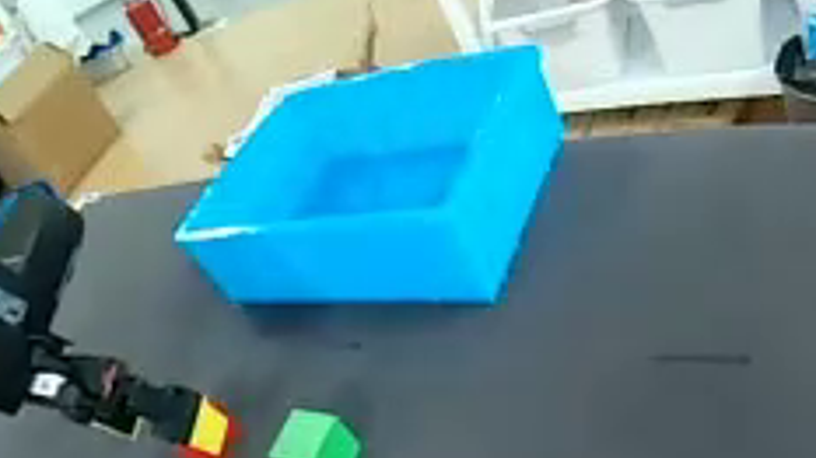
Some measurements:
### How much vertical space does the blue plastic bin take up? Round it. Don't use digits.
seven centimetres

